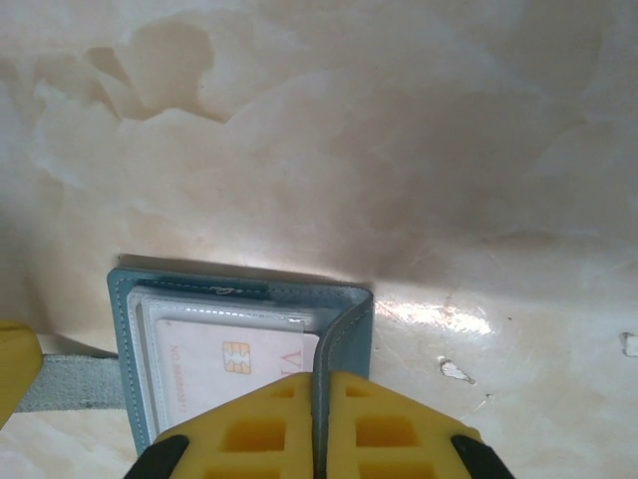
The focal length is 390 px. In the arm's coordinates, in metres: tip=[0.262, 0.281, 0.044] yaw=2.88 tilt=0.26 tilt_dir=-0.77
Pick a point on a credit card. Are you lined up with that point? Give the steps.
Credit card: at (239, 364)
Spot straight below the gripper: (341, 332)
Gap right in the image ≈ -0.035 m
Gap up in the image ≈ -0.019 m
Image right, in the arm's axes = (cos(yaw), sin(yaw)) = (cos(2.88), sin(2.88)) = (-0.966, 0.259)
Image up, in the arm's axes = (-sin(yaw), cos(yaw)) = (-0.259, -0.966)
Move = gap right * image right + gap up * image up = -0.035 * (-0.966, 0.259) + (-0.019) * (-0.259, -0.966) = (0.039, 0.009) m
Target = tip + move = (0.262, 0.281) + (0.039, 0.009) = (0.301, 0.290) m
Distance to move = sqrt(0.039^2 + 0.009^2) = 0.040 m
Lined up (within 0.02 m)? 0.040 >= 0.02, so no
